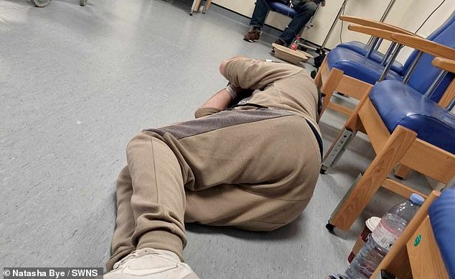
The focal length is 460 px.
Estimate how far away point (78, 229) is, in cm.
134.9
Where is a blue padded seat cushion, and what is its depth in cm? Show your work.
Pixel: (357, 65)
Edge pixels: (327, 55), (400, 80)
Apparent size = √((400 − 327)² + (80 − 55)²) = 77 px
Physical size ≈ 39.4 cm
Depth = focal length × physical size ÷ apparent size = 460 × 39.4 ÷ 77 = 235.4 cm
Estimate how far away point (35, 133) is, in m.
1.598
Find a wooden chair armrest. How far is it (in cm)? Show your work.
Pixel: (375, 24)
Edge pixels: (339, 16), (419, 36)
Apparent size = √((419 − 339)² + (36 − 16)²) = 82 px
Physical size ≈ 43.4 cm
Depth = focal length × physical size ÷ apparent size = 460 × 43.4 ÷ 82 = 243.5 cm
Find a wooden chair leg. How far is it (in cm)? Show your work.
Pixel: (372, 178)
Edge pixels: (336, 226), (409, 129)
Apparent size = √((409 − 336)² + (226 − 129)²) = 121 px
Physical size ≈ 44.3 cm
Depth = focal length × physical size ÷ apparent size = 460 × 44.3 ÷ 121 = 168.4 cm
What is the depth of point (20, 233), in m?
1.283
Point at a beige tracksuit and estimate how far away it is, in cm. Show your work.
Pixel: (223, 165)
Edge pixels: (107, 264), (316, 103)
Apparent size = √((316 − 107)² + (264 − 103)²) = 264 px
Physical size ≈ 84.5 cm
Depth = focal length × physical size ÷ apparent size = 460 × 84.5 ÷ 264 = 147.2 cm
